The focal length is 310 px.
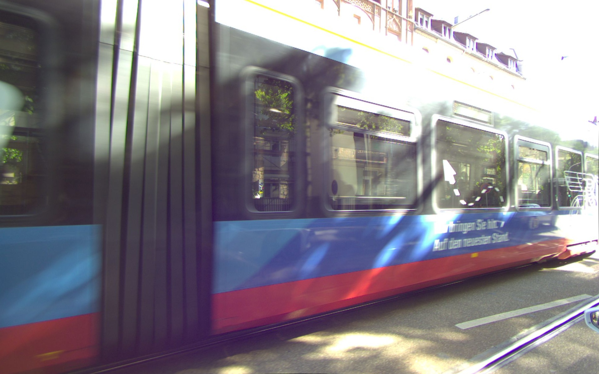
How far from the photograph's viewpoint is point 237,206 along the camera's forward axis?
2728 millimetres

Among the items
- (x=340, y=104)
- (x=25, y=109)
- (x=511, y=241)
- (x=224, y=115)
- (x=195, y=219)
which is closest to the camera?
(x=25, y=109)

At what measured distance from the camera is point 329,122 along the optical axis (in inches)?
130

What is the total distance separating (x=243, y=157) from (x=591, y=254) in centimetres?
946

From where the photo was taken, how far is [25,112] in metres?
1.85

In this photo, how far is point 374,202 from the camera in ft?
12.9

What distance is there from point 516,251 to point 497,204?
1201 mm

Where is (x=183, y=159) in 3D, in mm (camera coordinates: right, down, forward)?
(-888, -219, 2314)

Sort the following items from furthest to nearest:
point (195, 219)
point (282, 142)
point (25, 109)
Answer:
point (282, 142)
point (195, 219)
point (25, 109)

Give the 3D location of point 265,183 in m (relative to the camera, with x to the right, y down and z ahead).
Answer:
(-0.34, -0.06, 2.83)

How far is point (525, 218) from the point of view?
5550 mm

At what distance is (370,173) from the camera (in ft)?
13.2

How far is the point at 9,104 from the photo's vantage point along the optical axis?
1798 millimetres

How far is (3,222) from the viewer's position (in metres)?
1.77

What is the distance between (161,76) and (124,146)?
23.3 inches

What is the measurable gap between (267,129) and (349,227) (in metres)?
1.27

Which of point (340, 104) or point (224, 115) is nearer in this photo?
point (224, 115)

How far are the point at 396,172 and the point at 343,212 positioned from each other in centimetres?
481

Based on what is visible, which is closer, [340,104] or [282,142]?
[282,142]

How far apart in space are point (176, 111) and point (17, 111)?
2.89ft

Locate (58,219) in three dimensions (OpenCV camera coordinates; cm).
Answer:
(-150, 18, 189)

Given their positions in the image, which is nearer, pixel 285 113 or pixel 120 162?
pixel 120 162

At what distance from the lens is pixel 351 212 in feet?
10.6
